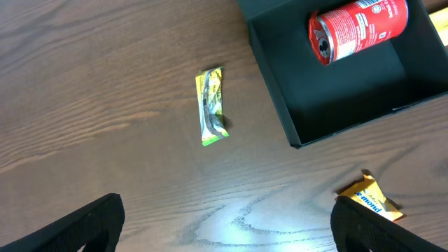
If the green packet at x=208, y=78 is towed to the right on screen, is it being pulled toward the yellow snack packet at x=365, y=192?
yes
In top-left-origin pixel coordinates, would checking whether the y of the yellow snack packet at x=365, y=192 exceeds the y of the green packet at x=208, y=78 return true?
yes
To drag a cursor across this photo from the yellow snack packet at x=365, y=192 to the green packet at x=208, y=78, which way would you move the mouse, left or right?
left
